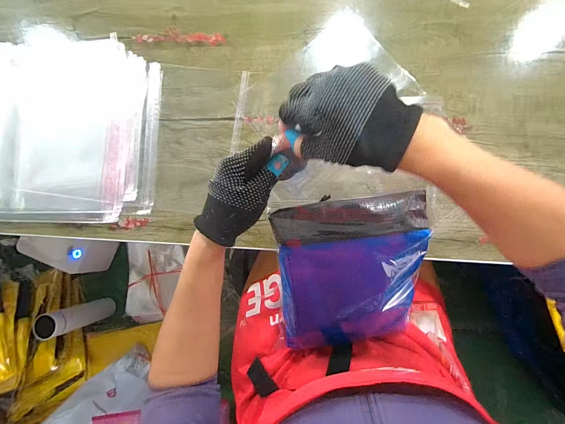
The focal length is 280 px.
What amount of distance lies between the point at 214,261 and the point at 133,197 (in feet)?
0.830

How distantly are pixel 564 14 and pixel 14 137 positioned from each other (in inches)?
37.73

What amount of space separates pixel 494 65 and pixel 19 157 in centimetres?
83.3

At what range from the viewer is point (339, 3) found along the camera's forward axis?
0.494 metres

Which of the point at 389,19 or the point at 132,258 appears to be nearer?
the point at 389,19

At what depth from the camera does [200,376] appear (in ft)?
1.103

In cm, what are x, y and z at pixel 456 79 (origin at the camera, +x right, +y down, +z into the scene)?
(28.6, -21.7, 46.6)

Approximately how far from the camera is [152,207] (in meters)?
0.475

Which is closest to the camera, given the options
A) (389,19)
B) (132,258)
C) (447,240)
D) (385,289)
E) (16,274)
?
(385,289)

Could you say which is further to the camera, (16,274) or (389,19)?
(16,274)

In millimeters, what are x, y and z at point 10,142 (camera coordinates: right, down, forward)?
(-485, -123, 507)

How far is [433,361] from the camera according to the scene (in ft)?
1.445

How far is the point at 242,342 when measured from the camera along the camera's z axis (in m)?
0.493

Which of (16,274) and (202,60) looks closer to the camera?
(202,60)

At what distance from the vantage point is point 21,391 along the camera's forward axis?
2.248 ft

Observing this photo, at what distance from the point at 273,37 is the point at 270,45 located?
16mm

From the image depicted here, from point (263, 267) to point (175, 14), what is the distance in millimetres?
492

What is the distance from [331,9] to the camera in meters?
0.495

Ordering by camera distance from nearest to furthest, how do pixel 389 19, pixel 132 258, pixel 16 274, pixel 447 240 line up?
1. pixel 447 240
2. pixel 389 19
3. pixel 16 274
4. pixel 132 258

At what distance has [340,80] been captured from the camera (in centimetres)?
23.7

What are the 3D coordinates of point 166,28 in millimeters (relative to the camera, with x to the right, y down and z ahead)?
(-213, -334, 520)

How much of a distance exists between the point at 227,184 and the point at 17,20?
0.634 m

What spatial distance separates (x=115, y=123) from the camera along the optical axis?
500 mm
